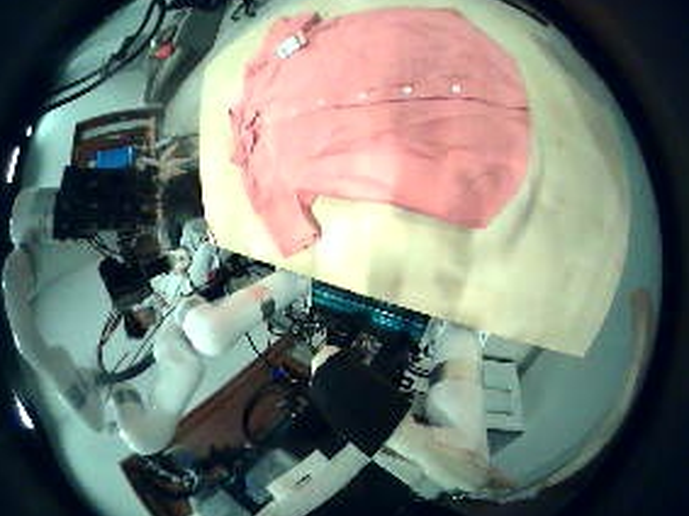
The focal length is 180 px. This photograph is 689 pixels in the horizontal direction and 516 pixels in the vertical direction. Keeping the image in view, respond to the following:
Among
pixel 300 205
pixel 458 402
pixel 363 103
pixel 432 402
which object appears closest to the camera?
pixel 458 402

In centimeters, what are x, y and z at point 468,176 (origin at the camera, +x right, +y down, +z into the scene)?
(18.7, -12.2, 23.4)

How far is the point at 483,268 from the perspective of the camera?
0.265 m

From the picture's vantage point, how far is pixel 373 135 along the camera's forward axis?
0.277m

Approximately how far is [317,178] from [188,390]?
0.511 metres

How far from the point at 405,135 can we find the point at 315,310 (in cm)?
49.3

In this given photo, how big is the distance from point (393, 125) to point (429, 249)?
0.701ft

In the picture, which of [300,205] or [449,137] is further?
[300,205]

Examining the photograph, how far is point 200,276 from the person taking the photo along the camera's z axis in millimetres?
1141

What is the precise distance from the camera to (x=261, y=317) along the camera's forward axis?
38.5cm

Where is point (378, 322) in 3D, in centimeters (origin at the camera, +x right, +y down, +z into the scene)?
(8.9, 16.3, 45.0)

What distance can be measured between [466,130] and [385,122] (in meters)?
0.127

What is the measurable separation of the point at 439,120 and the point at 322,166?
221 mm

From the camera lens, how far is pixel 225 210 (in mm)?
522

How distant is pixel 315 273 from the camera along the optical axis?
431 mm

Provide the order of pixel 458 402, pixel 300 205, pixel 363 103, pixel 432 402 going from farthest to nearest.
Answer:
1. pixel 300 205
2. pixel 363 103
3. pixel 432 402
4. pixel 458 402

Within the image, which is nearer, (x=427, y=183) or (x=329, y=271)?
(x=427, y=183)

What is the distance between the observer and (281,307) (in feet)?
1.476

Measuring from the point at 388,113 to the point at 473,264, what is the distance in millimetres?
282

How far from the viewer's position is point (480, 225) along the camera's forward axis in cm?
23.5

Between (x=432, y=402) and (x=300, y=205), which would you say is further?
(x=300, y=205)

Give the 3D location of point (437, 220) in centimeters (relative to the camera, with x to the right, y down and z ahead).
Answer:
(15.0, -6.1, 28.0)

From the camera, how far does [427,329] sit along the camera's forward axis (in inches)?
15.00
